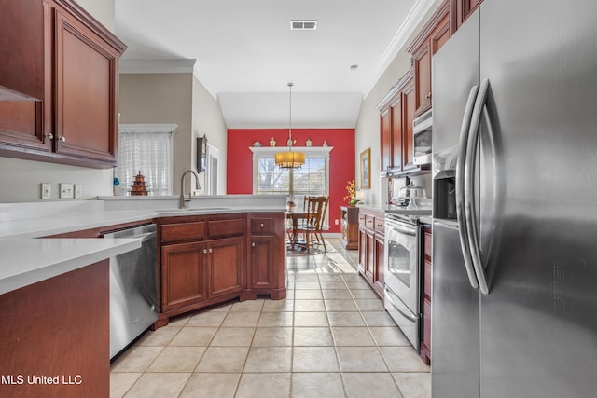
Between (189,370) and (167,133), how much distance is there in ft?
12.9

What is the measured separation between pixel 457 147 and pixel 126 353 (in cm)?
234

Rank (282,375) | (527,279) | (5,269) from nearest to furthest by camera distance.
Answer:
(5,269) → (527,279) → (282,375)

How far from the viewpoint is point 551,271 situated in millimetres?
685

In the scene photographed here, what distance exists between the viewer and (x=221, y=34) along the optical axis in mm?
4016

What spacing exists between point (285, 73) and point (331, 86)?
1181 millimetres

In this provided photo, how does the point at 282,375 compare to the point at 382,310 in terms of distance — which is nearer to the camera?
the point at 282,375

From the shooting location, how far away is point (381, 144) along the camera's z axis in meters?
3.97

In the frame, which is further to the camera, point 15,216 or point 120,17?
point 120,17

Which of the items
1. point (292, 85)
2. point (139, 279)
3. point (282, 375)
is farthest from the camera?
point (292, 85)

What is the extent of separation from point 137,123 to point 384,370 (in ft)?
16.1

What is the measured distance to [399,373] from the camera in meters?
1.77

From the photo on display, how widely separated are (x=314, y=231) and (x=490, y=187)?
4553mm

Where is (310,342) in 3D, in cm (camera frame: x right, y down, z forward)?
(8, 104, 214)

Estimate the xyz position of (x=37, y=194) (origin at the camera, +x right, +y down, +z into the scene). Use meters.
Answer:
(-1.84, -0.03, 2.07)

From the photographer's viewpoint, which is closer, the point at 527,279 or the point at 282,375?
the point at 527,279

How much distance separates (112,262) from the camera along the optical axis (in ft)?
6.13

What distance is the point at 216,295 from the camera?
2697 mm

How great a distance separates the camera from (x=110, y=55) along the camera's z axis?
235 cm

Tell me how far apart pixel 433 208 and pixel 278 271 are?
194 cm

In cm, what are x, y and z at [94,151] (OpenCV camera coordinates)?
(-152, -36, 220)

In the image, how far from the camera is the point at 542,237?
70 cm

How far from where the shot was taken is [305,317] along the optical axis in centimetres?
258
